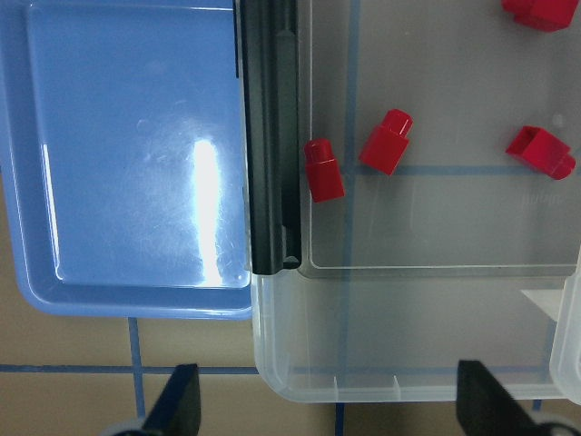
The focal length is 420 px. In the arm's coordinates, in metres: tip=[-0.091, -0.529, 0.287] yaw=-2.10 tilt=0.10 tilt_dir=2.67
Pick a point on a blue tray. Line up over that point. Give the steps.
Blue tray: at (122, 149)
Spot straight below the gripper: (304, 215)
Offset right in the image ≈ -0.184 m
Offset up in the image ≈ 0.072 m
Image right, in the arm's axes = (cos(yaw), sin(yaw)) = (cos(-2.10), sin(-2.10)) = (-0.505, -0.863)
Image up, in the arm's axes = (-sin(yaw), cos(yaw)) = (0.863, -0.505)
Move = offset right · image right + offset up · image up = -0.184 · (-0.505, -0.863) + 0.072 · (0.863, -0.505) = (0.155, 0.122) m
Target = tip + move = (-0.091, -0.529) + (0.155, 0.122) = (0.064, -0.407) m
Length of the move = √(0.155² + 0.122²) = 0.197 m
Already lined up (within 0.02 m)? 0.197 ≥ 0.02, so no
